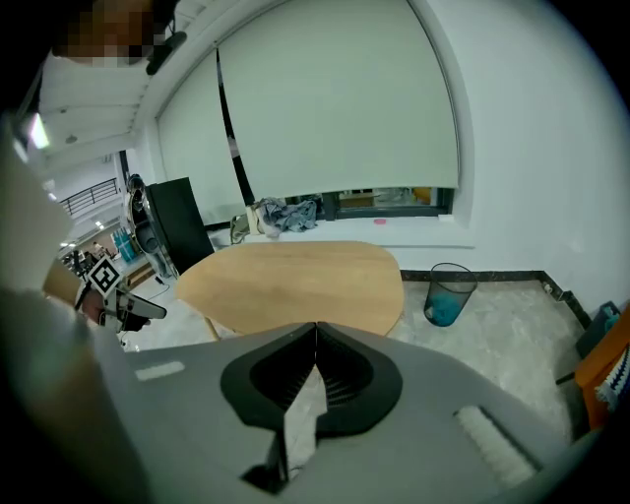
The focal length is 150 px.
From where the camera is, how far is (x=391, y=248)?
2.931 feet

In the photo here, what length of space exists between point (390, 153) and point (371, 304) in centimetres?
91.8

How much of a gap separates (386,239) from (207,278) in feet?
3.23

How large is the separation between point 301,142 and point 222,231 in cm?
140.1

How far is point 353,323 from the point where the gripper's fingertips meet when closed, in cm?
21.9

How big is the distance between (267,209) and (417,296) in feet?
3.82

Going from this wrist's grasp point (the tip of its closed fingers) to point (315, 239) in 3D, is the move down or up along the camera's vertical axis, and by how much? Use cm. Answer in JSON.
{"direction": "up", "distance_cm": 12.3}

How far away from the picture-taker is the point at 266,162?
45.50 inches

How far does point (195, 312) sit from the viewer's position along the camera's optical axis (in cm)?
99.4

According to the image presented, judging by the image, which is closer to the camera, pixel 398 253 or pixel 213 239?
pixel 398 253

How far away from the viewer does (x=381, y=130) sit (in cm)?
73.0

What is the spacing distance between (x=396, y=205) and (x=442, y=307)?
0.88 metres

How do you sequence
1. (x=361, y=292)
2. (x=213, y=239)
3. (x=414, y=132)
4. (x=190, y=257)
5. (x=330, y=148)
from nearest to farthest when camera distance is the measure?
(x=361, y=292)
(x=414, y=132)
(x=330, y=148)
(x=190, y=257)
(x=213, y=239)

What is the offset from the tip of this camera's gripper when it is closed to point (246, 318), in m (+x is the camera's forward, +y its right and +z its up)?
(0.233, -0.174, -0.121)

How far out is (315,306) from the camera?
13.67 inches

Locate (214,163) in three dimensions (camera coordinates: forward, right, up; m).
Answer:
(1.282, -1.113, 0.928)

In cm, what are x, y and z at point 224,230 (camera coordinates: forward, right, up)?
(167.2, -115.1, 24.0)

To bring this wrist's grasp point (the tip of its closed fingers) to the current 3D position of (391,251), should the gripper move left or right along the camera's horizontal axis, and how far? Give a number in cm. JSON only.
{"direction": "right", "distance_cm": 48.2}

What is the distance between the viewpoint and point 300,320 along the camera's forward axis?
314 mm

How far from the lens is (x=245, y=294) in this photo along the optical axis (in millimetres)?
427

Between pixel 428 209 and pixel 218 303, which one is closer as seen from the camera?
pixel 218 303

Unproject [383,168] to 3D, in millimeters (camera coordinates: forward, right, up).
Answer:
(837, 419, 519)

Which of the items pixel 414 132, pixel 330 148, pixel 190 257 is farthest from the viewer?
pixel 190 257

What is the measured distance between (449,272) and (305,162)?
1182mm

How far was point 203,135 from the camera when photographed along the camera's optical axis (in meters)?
1.15

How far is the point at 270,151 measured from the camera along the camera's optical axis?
108.1 cm

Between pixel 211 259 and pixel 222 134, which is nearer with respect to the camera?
pixel 211 259
